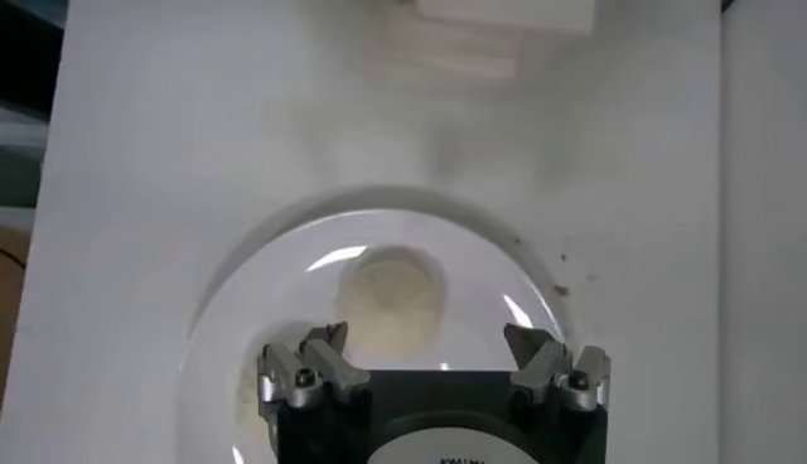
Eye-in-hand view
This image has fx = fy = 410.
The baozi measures 3 in across.
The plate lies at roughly 13 in from the camera.
